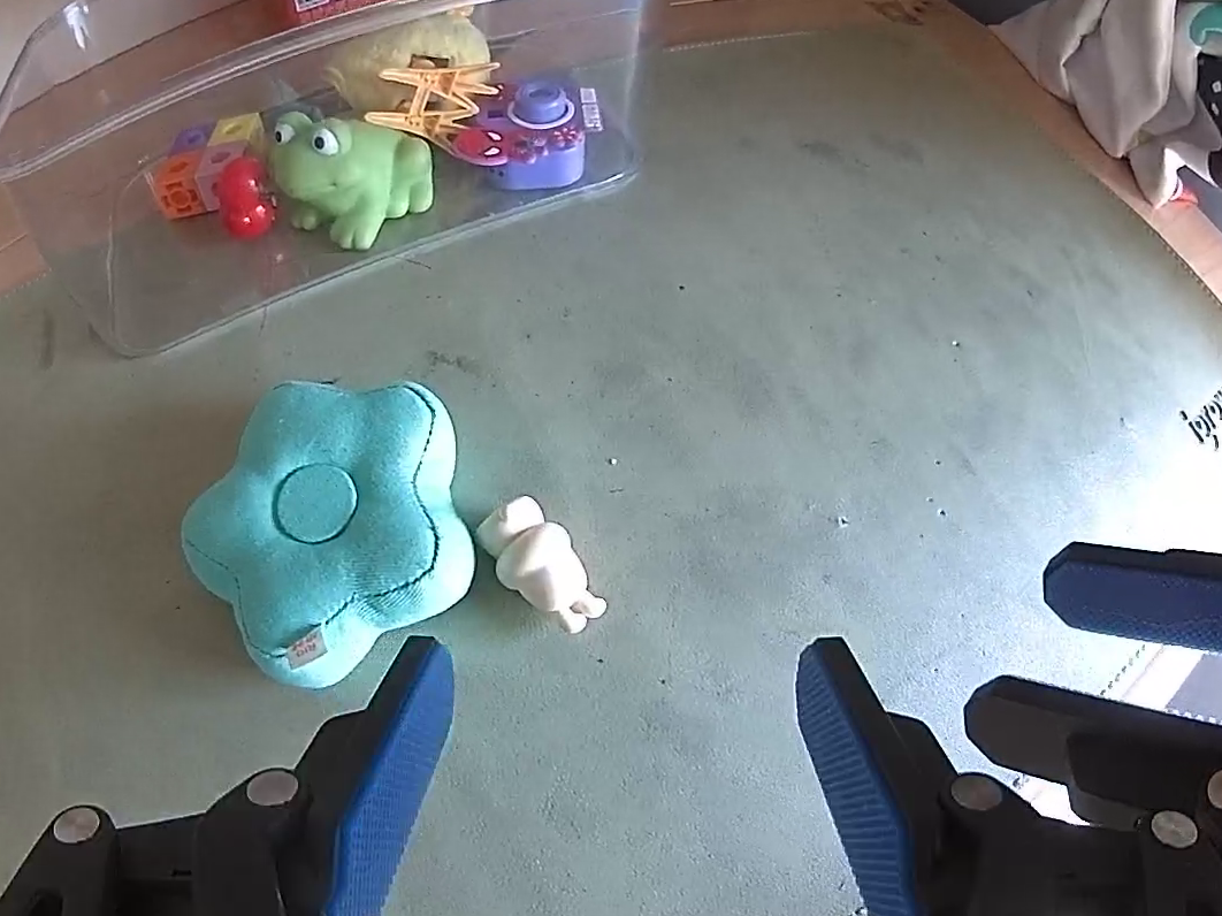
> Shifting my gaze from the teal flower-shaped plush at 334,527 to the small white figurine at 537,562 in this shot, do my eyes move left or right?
Right.
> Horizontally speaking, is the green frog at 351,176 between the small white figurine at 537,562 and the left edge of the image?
Yes.
